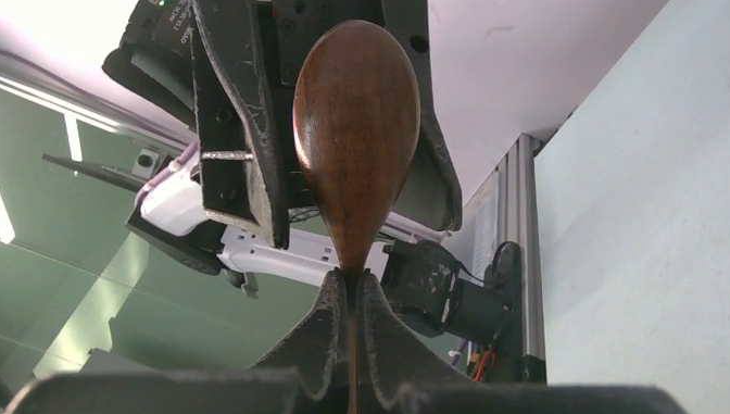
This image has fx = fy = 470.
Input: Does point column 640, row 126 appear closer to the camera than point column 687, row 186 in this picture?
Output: no
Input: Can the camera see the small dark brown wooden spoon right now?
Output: yes
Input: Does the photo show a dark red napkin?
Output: no
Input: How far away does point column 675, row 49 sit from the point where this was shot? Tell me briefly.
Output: Approximately 0.438 meters.
